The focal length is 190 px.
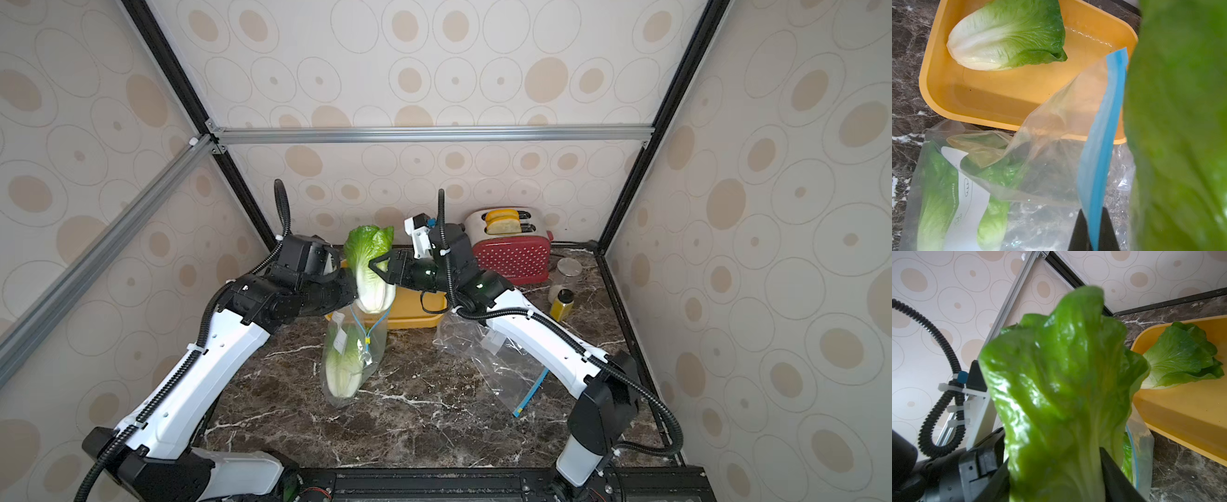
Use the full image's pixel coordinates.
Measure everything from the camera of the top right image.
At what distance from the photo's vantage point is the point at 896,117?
332mm

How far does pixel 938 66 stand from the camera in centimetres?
30.6

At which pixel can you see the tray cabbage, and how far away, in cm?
[1009,29], 29.0 cm

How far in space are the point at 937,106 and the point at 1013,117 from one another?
11.8 cm

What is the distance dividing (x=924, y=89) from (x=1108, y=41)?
0.355 meters

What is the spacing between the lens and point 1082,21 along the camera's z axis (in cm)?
39.5

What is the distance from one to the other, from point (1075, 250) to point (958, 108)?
1.033 ft

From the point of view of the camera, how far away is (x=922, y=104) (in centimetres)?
34.1

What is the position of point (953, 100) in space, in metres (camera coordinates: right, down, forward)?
(-0.165, -0.039, 0.339)

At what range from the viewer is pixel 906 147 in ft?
1.089

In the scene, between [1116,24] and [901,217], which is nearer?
[901,217]

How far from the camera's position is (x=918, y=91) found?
341 millimetres

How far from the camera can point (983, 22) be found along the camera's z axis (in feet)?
0.954

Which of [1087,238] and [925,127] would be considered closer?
[1087,238]

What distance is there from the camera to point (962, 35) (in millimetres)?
296

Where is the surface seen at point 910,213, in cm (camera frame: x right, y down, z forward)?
(-20.4, 11.4, 32.1)

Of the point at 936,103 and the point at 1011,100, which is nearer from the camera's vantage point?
the point at 936,103

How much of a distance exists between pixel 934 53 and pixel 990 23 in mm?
82
